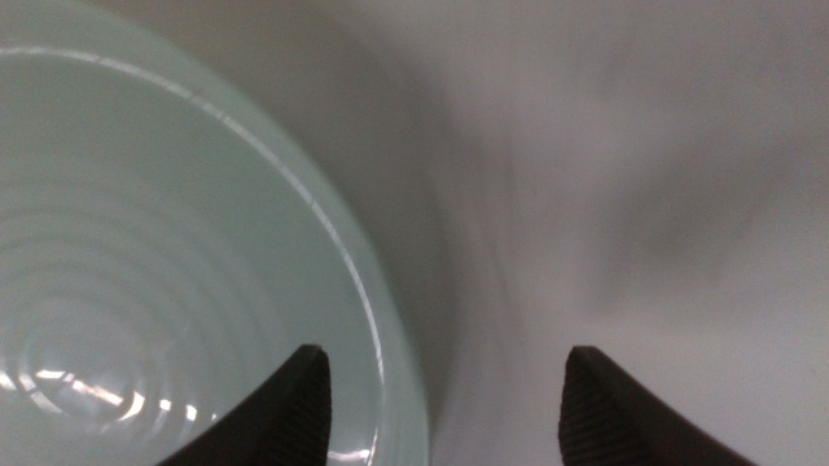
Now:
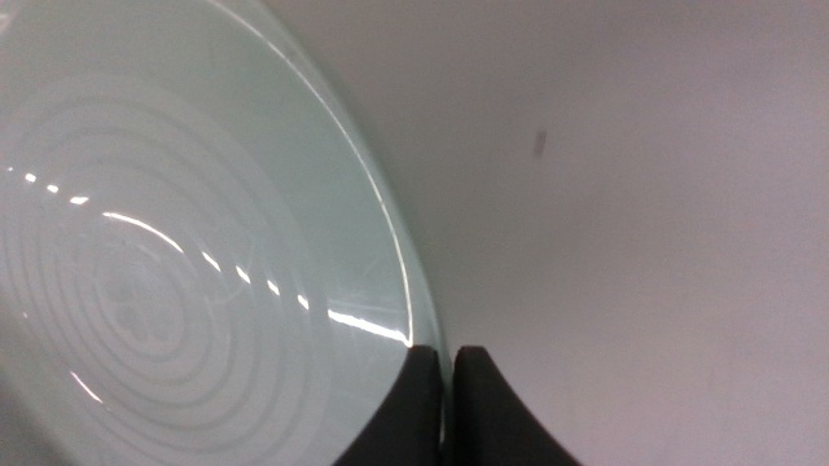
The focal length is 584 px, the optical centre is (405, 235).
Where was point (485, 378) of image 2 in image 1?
on the gripper
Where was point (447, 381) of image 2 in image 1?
on the gripper
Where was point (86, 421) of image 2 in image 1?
out of view
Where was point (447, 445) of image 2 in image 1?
on the gripper
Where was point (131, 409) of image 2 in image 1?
out of view
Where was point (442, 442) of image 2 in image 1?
on the gripper
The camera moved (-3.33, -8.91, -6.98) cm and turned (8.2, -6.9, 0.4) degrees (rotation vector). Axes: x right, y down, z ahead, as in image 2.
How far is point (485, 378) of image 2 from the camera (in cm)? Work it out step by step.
Match in image 1: it moves with the camera, so can't triangulate
Depth by eye ≈ 10.0 cm
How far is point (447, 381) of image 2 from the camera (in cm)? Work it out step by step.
Match in image 1: it moves with the camera, so can't triangulate
Depth by eye ≈ 11.6 cm
